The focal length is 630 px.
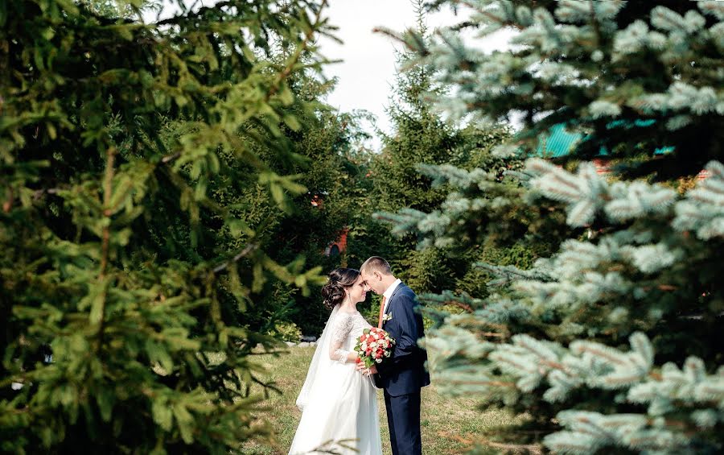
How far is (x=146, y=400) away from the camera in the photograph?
2975 millimetres

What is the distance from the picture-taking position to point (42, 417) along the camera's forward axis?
2736mm

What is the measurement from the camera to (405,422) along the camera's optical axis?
21.1ft

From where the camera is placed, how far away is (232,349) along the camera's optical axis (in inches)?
128

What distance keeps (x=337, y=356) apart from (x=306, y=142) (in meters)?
10.3

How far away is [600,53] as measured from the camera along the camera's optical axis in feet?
9.52

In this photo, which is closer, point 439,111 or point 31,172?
point 31,172

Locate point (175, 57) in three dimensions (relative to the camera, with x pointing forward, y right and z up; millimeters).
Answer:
(3342, -987, 900)

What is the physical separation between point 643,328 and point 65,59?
3175 millimetres

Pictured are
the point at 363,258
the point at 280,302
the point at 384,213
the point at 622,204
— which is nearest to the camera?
the point at 622,204

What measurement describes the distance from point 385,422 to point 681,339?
6.63 m

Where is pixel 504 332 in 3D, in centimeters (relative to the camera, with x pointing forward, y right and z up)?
(339, 77, -57)

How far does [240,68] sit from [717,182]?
97.1 inches

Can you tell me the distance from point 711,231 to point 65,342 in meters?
2.56

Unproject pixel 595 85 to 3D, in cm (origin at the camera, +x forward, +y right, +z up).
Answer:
(305, 113, 69)

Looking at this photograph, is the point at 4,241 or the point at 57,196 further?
the point at 57,196

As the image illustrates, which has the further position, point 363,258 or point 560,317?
point 363,258

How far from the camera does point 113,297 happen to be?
263 centimetres

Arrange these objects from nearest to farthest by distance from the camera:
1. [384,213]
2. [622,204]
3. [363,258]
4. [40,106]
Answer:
[622,204], [40,106], [384,213], [363,258]

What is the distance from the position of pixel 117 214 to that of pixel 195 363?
2.84 feet

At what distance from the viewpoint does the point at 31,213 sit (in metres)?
2.95

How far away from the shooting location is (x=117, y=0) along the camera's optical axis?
3.44 metres

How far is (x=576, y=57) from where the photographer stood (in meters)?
3.23
